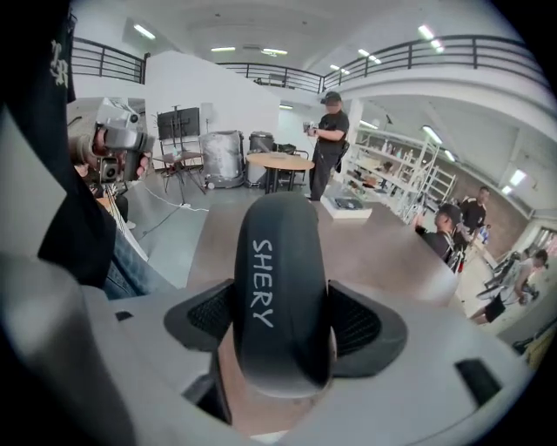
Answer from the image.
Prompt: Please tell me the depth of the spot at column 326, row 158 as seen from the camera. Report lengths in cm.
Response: About 173.9 cm.

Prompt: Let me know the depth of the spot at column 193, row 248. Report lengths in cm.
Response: Somewhere near 130.0 cm.

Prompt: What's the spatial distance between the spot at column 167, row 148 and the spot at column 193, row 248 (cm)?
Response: It comes to 348.1 cm.

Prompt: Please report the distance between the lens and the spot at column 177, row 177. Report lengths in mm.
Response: 2817 mm from the camera.

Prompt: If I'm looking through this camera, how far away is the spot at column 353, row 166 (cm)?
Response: Looks like 349.4 cm.

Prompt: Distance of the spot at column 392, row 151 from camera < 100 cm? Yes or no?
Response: no

